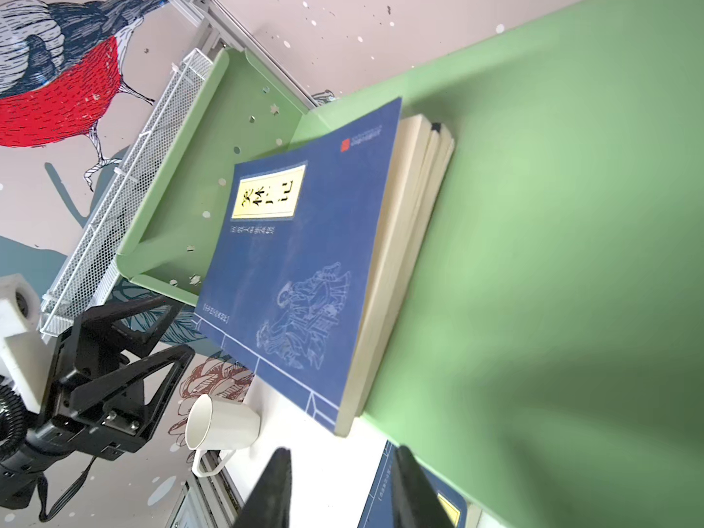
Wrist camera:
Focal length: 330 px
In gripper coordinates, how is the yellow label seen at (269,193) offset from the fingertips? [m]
left: 0.045 / up: 0.033 / forward: 0.160

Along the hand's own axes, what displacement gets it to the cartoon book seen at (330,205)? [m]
left: 0.003 / up: 0.042 / forward: 0.100

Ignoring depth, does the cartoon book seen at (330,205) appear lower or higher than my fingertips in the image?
higher

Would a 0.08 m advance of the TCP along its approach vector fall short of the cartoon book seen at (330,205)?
yes

